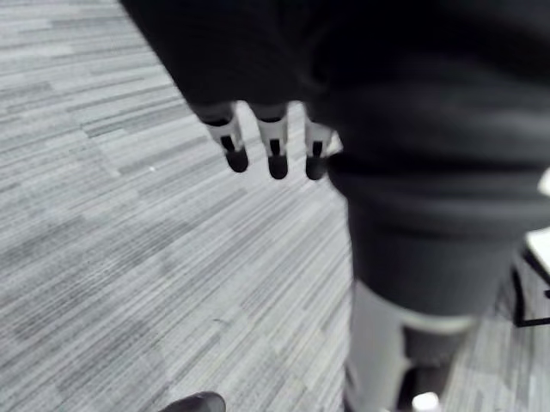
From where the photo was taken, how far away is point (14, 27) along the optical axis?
533 millimetres

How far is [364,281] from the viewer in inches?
3.18

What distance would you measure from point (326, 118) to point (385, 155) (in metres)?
0.018

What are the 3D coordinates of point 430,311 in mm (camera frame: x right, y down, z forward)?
(41, 27, 72)

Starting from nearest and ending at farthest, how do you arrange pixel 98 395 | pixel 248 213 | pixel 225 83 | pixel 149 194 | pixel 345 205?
pixel 225 83
pixel 98 395
pixel 149 194
pixel 248 213
pixel 345 205

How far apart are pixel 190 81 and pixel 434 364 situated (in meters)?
0.115

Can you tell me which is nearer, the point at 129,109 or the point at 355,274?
the point at 355,274

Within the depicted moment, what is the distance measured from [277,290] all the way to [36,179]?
48.0 centimetres

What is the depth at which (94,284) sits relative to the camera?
0.426m

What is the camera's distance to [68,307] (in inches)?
15.76

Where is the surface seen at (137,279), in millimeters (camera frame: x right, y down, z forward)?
(-252, 114, 453)

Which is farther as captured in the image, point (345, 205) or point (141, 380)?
point (345, 205)

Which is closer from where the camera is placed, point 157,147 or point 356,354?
point 356,354

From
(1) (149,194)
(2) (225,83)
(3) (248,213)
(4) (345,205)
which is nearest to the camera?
(2) (225,83)

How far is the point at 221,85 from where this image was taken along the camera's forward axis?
0.256 feet

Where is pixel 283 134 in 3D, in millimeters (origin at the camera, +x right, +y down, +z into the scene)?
(1, -46, 150)

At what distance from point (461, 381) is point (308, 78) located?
885 millimetres

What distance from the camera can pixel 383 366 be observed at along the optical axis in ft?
0.282

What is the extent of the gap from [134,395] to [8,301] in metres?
0.229

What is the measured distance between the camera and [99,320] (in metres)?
0.410

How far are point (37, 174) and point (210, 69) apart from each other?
55.5 cm

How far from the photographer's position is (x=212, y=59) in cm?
7.0

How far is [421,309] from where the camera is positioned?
0.072 metres
